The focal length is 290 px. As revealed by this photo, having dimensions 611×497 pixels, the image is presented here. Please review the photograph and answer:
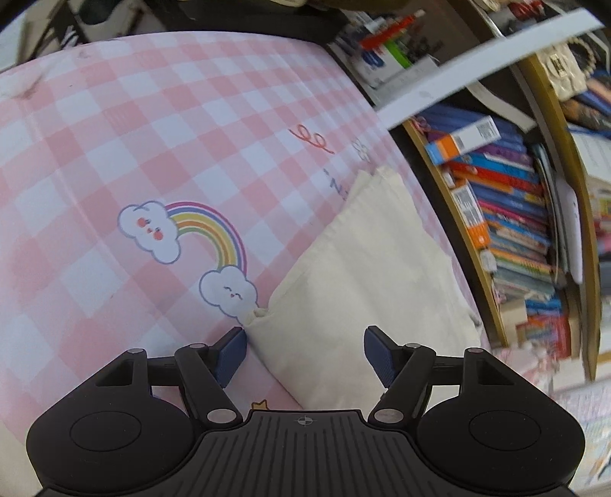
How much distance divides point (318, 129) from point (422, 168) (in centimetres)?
31.2

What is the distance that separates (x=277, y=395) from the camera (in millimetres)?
164

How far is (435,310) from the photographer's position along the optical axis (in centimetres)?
34.1

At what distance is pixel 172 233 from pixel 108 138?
7.8 cm

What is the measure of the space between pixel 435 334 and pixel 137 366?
338mm

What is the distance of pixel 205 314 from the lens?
15.2 centimetres

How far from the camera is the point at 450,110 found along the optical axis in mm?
450

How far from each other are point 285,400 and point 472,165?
552 mm

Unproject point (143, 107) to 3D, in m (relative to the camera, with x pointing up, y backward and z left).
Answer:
(0.108, -0.153, 0.115)

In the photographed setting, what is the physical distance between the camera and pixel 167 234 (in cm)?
14.9

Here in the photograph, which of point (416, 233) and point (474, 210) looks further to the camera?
point (474, 210)

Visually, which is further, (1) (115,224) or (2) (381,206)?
(2) (381,206)

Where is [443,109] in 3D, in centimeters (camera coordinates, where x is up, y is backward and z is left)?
(30.0, -45.5, -26.7)

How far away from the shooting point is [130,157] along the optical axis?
141mm

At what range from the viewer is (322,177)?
270 millimetres

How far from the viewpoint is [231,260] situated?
0.575ft

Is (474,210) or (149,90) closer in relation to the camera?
(149,90)

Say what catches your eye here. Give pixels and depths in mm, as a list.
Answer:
- bookshelf (508, 214): 495 mm
- cream garment (367, 291): 250 mm
- pink checked cloth (126, 145): 141 mm
